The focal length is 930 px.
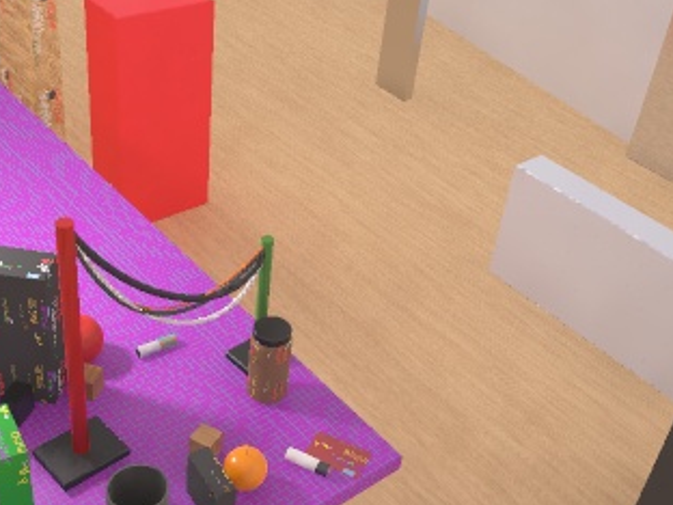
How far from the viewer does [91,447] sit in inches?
50.41

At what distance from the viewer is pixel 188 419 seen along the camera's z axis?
136.2 centimetres

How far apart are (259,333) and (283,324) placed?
0.040m

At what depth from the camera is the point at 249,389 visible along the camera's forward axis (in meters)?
1.400

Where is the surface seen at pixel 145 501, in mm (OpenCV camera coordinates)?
(-248, 323, 1207)

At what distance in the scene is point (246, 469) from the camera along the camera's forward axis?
1237mm

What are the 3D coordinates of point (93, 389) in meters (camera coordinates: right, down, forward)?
(-0.355, 0.200, 1.359)

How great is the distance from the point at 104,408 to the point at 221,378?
18.1cm

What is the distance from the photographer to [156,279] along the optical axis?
63.57 inches

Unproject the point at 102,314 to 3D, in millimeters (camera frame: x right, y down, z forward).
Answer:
(-384, 101, 1527)

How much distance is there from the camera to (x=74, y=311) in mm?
1123

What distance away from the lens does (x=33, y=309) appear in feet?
4.108

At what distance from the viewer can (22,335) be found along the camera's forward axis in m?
1.281

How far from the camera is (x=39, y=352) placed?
129.8 centimetres
